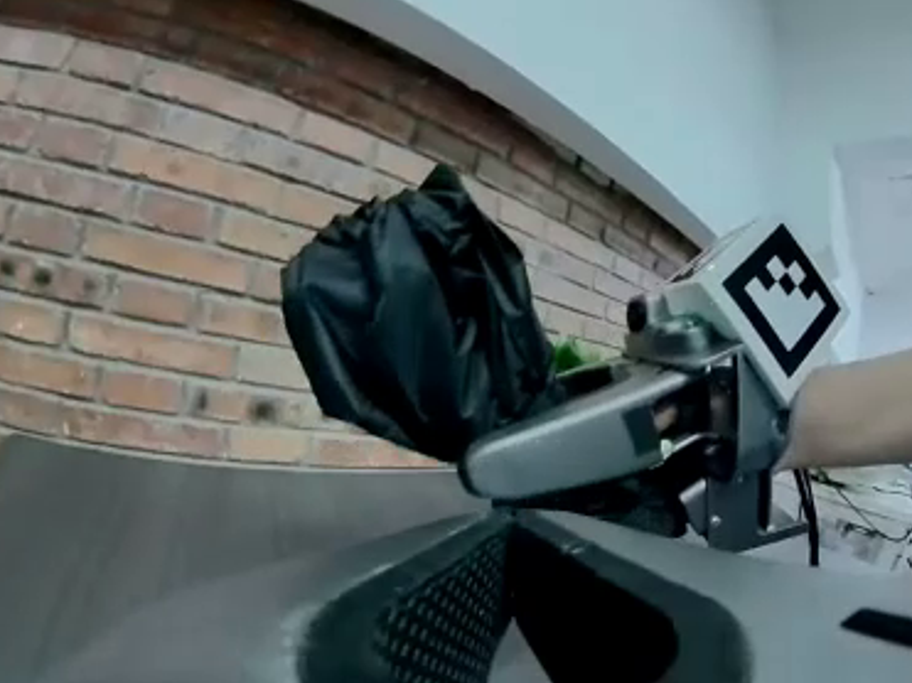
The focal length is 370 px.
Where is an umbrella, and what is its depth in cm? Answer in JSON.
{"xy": [419, 327], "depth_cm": 13.7}
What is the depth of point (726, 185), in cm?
99.4
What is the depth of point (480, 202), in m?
0.666
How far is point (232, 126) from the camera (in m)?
0.408
